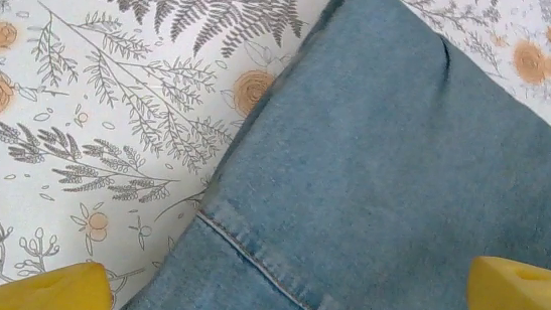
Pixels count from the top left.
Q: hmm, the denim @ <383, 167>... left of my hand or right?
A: right
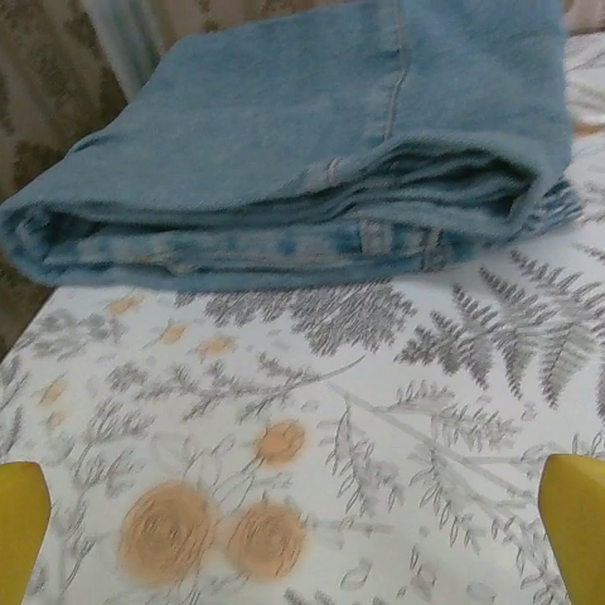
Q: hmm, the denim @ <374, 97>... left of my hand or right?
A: right
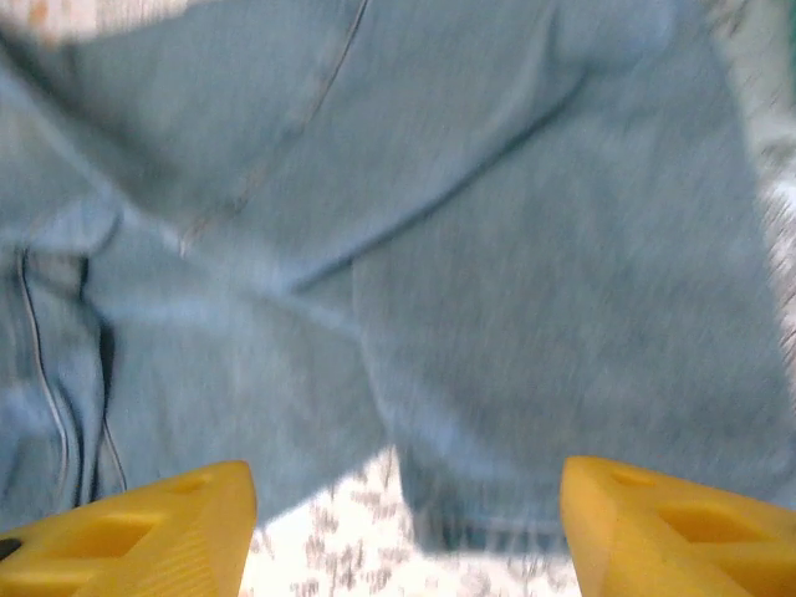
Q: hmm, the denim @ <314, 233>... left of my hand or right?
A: left
